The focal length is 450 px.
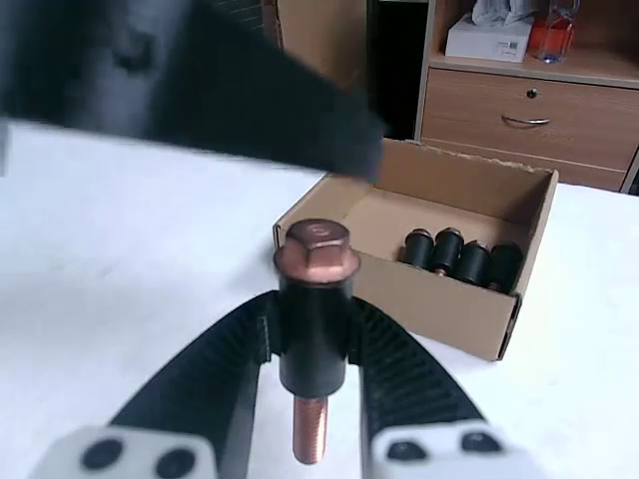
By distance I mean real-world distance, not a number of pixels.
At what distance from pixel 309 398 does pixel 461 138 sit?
1.377 m

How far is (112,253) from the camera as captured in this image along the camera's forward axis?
35.6 centimetres

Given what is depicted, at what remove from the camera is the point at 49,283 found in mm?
328

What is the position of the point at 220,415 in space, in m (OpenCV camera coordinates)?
(-0.019, 0.031, 0.080)

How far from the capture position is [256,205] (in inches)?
16.33

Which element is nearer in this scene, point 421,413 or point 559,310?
point 421,413

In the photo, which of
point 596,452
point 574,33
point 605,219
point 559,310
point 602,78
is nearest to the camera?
point 596,452

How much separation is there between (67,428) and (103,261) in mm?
146

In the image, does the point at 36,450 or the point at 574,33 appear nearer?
the point at 36,450

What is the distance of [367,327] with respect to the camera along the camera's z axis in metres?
0.115

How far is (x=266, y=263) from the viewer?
0.345m

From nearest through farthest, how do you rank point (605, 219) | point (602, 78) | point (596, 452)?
point (596, 452), point (605, 219), point (602, 78)

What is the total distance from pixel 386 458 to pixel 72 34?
0.076m

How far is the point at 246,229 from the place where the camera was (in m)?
0.384

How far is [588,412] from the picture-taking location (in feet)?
0.779

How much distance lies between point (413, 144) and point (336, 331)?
0.305m

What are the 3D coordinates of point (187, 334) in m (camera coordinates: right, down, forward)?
(-0.089, 0.060, 0.286)

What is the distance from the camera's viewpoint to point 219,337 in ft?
0.343

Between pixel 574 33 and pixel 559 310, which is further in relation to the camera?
pixel 574 33

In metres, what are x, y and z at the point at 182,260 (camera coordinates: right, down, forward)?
(-0.112, 0.016, 0.348)

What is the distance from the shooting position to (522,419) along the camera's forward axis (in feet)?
0.768

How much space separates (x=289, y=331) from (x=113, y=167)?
0.435 metres

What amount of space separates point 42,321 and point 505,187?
1.168 ft
